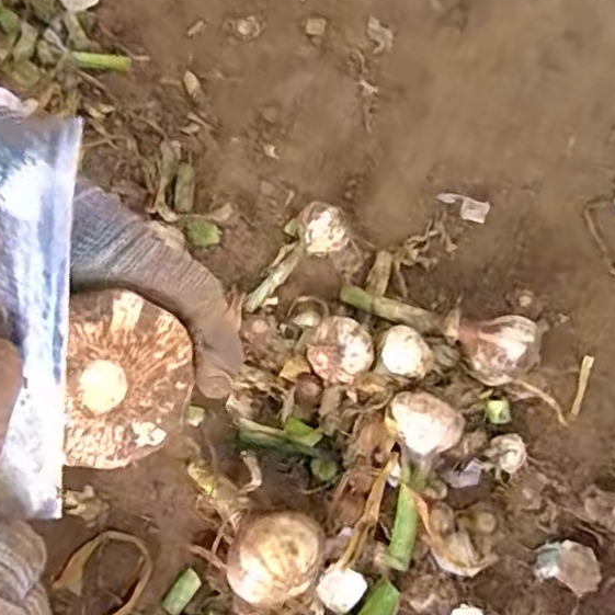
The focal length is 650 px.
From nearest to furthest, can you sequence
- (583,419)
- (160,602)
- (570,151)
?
(160,602), (583,419), (570,151)

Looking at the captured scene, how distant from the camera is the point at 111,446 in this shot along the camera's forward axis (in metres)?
0.216

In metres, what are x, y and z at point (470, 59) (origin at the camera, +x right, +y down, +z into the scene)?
(0.143, -0.220, 0.618)

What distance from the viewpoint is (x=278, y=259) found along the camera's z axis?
51.1 cm

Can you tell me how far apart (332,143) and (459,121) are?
11.3 cm

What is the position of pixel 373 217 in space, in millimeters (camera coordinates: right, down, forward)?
(52, -73, 555)

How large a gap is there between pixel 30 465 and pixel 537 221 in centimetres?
46.8

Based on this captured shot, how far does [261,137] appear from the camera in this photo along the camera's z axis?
0.578m

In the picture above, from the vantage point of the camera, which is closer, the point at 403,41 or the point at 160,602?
the point at 160,602

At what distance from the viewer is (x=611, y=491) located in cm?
48.4

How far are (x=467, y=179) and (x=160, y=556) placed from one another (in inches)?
15.38

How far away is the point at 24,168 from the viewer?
0.192 m

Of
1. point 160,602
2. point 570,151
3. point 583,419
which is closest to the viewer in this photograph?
point 160,602

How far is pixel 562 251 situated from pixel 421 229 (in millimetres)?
114

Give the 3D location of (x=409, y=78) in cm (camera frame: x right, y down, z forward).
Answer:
(8.8, -20.2, 60.9)

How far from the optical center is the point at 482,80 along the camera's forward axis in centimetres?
61.3

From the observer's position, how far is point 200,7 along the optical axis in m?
0.615

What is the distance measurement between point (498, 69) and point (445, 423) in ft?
1.130

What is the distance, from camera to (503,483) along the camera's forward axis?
18.88 inches

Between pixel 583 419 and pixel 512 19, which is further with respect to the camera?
pixel 512 19

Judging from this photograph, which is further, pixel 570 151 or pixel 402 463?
pixel 570 151

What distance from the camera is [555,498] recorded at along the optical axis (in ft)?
1.579

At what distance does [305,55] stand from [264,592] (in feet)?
1.504
